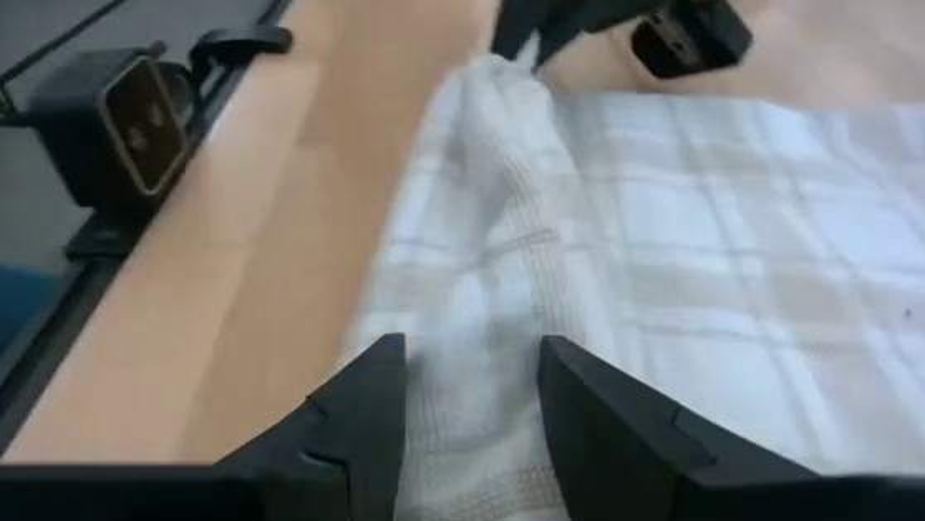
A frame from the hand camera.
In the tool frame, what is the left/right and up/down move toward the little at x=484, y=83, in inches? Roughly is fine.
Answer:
right by 1, then up by 2
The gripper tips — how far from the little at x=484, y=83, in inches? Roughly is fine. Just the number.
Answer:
6
